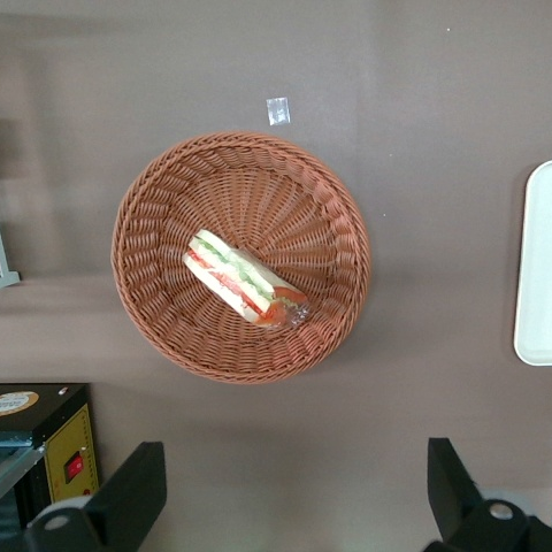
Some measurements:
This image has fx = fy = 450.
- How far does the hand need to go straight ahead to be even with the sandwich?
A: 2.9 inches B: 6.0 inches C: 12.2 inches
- C
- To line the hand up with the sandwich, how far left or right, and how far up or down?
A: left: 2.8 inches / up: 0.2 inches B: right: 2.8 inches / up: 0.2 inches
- A
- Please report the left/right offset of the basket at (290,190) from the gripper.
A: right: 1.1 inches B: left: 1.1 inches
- B
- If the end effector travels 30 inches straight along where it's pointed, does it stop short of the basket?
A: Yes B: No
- B
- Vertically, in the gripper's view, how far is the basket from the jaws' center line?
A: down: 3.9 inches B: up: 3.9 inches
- B
